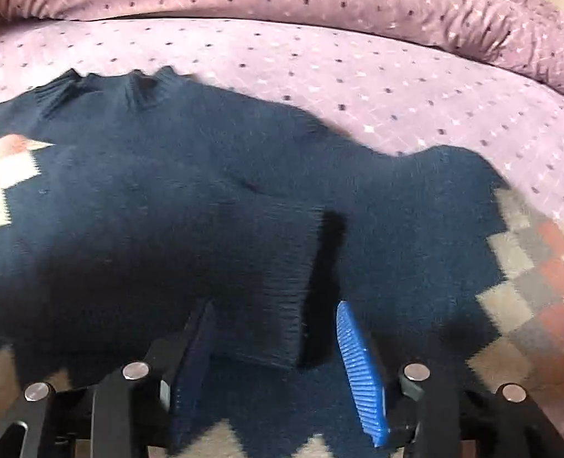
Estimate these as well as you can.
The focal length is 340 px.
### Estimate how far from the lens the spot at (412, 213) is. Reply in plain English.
The spot at (412, 213) sits about 0.207 meters away.

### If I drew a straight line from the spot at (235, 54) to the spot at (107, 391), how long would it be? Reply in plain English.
0.365 meters or so.

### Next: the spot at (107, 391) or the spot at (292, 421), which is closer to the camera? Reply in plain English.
The spot at (107, 391) is in front.

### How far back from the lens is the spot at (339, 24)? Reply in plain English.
The depth is 0.429 meters.

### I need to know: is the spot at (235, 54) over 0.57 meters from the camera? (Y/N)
N

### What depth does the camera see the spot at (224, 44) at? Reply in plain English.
Depth: 0.364 meters.

